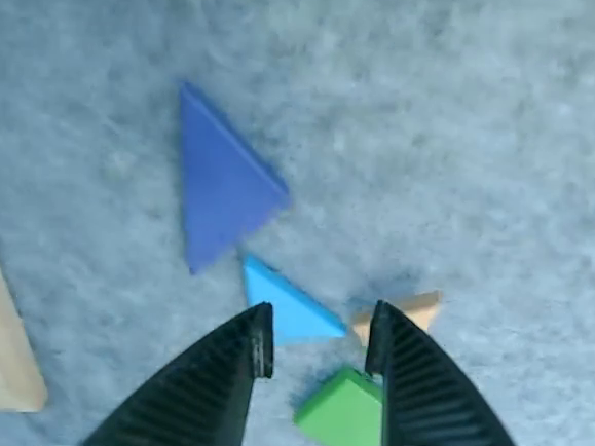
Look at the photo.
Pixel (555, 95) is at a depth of 14.0 cm.
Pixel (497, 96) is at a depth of 14.1 cm.
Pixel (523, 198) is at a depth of 15.4 cm.
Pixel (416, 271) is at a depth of 16.8 cm.
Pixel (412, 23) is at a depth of 13.4 cm.
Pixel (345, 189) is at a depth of 15.6 cm.
